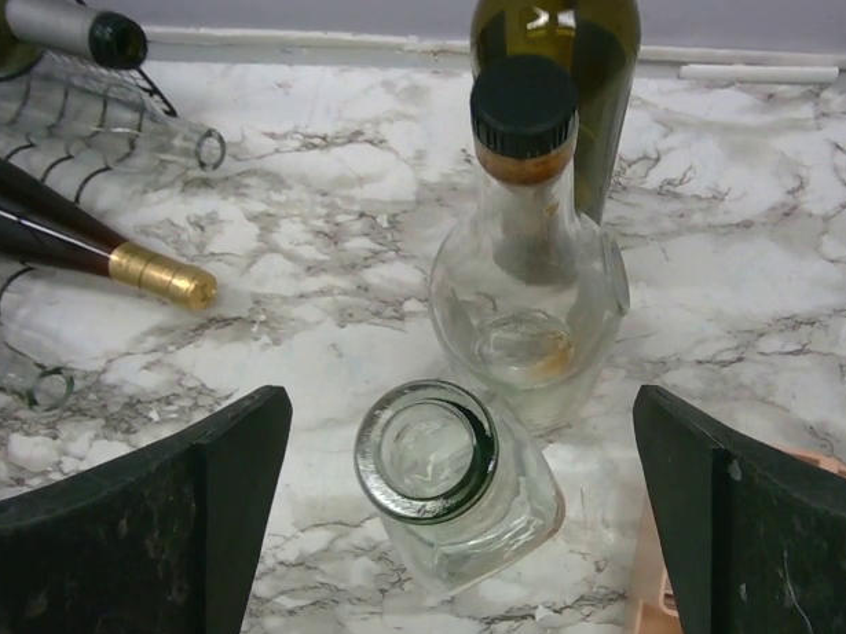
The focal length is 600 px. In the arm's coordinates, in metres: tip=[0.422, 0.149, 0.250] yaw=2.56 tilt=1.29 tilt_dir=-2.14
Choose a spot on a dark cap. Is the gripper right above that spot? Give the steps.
Dark cap: pixel (523, 98)
Where the gripper would land: (463, 398)
Offset right in the image ≈ 0.017 m
Offset up in the image ≈ 0.072 m
Image right, in the arm's axes = (cos(yaw), sin(yaw)) = (cos(2.56), sin(2.56)) = (-0.836, 0.549)
Image up, in the arm's axes = (-sin(yaw), cos(yaw)) = (-0.549, -0.836)
Move = offset right * image right + offset up * image up = 0.017 * (-0.836, 0.549) + 0.072 * (-0.549, -0.836) = (-0.054, -0.051) m
Target = tip + move = (0.422, 0.149) + (-0.054, -0.051) = (0.368, 0.098) m
Distance to move = sqrt((-0.054)^2 + (-0.051)^2) = 0.074 m
Lined up (within 0.02 m)? 0.074 >= 0.02, so no
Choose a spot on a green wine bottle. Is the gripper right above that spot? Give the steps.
Green wine bottle: pixel (564, 24)
Where the gripper would land: (463, 398)
Offset right in the image ≈ 0.035 m
Offset up in the image ≈ 0.154 m
Image right, in the arm's axes = (cos(yaw), sin(yaw)) = (cos(2.56), sin(2.56)) = (-0.836, 0.549)
Image up, in the arm's axes = (-sin(yaw), cos(yaw)) = (-0.549, -0.836)
Move = offset right * image right + offset up * image up = 0.035 * (-0.836, 0.549) + 0.154 * (-0.549, -0.836) = (-0.114, -0.110) m
Target = tip + move = (0.422, 0.149) + (-0.114, -0.110) = (0.308, 0.039) m
Distance to move = sqrt((-0.114)^2 + (-0.110)^2) = 0.158 m
Lined up (within 0.02 m)? 0.158 >= 0.02, so no
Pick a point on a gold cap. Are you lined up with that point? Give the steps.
Gold cap: pixel (143, 270)
Where the gripper would land: (463, 398)
Offset right in the image ≈ -0.229 m
Offset up in the image ≈ 0.146 m
Image right, in the arm's axes = (cos(yaw), sin(yaw)) = (cos(2.56), sin(2.56)) = (-0.836, 0.549)
Image up, in the arm's axes = (-sin(yaw), cos(yaw)) = (-0.549, -0.836)
Move = offset right * image right + offset up * image up = -0.229 * (-0.836, 0.549) + 0.146 * (-0.549, -0.836) = (0.111, -0.248) m
Target = tip + move = (0.422, 0.149) + (0.111, -0.248) = (0.533, -0.099) m
Distance to move = sqrt(0.111^2 + (-0.248)^2) = 0.272 m
Lined up (within 0.02 m)? 0.272 >= 0.02, so no
